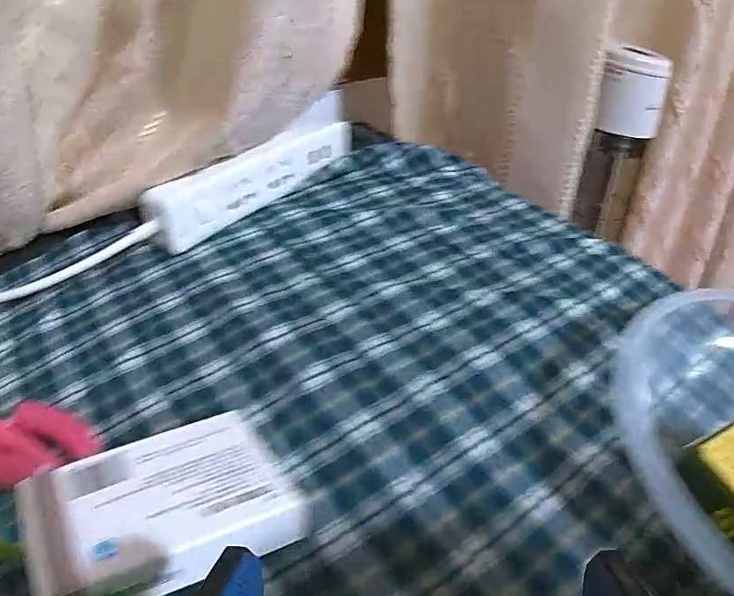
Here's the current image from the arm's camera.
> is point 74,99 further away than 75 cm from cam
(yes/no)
no
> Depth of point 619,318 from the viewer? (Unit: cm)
Maybe 30.8 cm.
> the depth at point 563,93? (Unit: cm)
49.7 cm.
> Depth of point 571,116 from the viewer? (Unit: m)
Point 571,116 sits about 0.507 m away.
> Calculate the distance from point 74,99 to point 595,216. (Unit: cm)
58.9 cm
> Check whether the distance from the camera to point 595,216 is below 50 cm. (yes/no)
no
